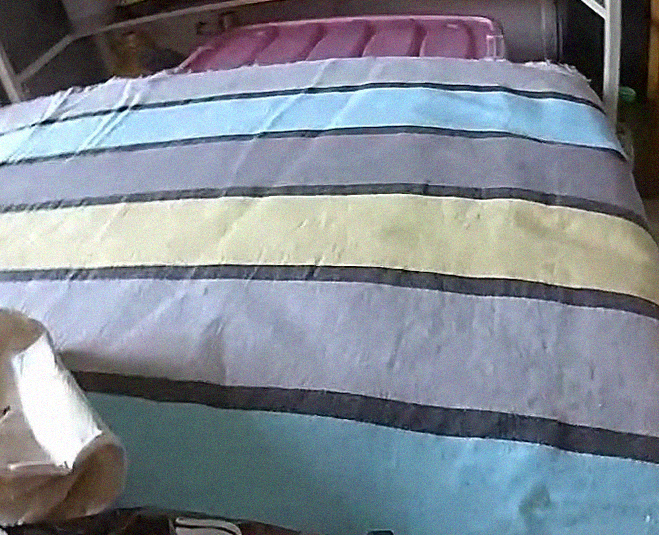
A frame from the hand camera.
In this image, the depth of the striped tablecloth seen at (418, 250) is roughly 19.7cm.
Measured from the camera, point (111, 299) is 19.9cm away.
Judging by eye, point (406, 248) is 19.7cm from the camera.
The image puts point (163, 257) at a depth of 21.4cm.
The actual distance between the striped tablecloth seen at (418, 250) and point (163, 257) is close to 9.1cm.
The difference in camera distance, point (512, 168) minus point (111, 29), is -92.5cm.
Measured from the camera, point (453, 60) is 32.3cm away.
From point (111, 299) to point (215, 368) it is 5.7cm.
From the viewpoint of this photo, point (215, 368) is 16.6cm away.
